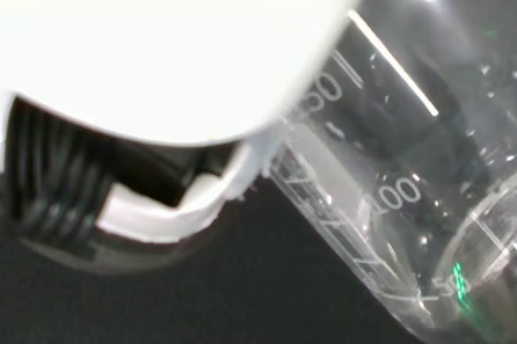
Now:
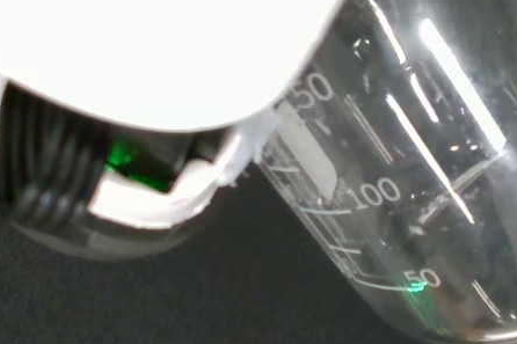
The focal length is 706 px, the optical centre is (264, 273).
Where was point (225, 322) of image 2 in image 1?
out of view
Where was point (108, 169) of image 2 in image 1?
[116, 183]
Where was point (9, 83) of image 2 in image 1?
[17, 98]
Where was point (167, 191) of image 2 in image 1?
[175, 205]
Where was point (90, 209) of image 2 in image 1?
[98, 223]
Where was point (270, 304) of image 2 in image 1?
out of view
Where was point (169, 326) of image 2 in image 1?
out of view
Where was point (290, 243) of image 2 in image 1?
out of view
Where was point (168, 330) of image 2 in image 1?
out of view
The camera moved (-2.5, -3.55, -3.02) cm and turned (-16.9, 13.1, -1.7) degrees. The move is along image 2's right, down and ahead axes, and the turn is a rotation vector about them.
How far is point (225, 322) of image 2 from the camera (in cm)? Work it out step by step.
In image 1: out of view, so can't triangulate
Estimated depth ≈ 28.8 cm
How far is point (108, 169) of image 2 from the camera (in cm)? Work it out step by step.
In image 1: (116, 183)
Lens distortion: small
With the camera's turn undone = (116, 183) rotated by (16.9, -13.1, 1.7) degrees = (-82, -71)
Disparity in y = -71 − 169 = -240 px
Pixels from centre = -71 − 273 = -344 px
Depth = (focal length × move down − pixels from centre × move ahead) / disparity = (706 × (-3.55) − (-344) × (-3.02)) / (-240) = (-2506.3 − 1038.88) / (-240) = -3545.18 / (-240) = 14.8 cm
